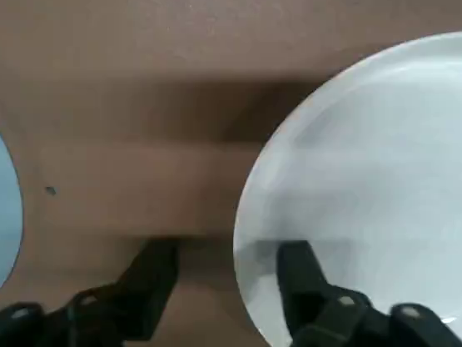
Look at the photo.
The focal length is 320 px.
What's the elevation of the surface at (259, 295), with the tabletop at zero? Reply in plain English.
It's 1.6 cm up.

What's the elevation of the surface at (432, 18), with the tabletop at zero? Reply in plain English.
It's 0.0 cm up.

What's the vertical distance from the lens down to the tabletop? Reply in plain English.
The camera is at 14.7 cm.

